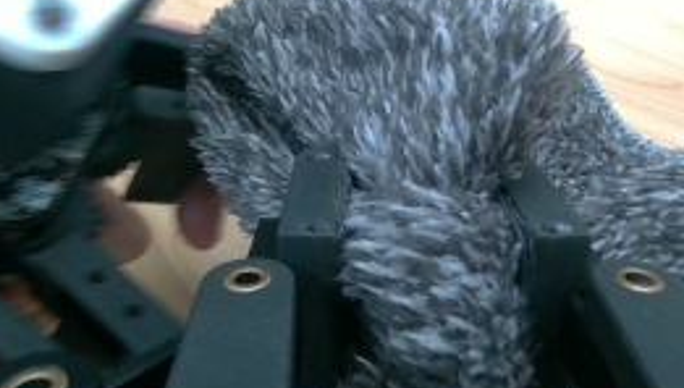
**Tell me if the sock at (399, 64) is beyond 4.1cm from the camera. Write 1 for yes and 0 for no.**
1

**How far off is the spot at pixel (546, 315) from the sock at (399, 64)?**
Approx. 4.9cm

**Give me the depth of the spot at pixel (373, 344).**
Approx. 7.8cm

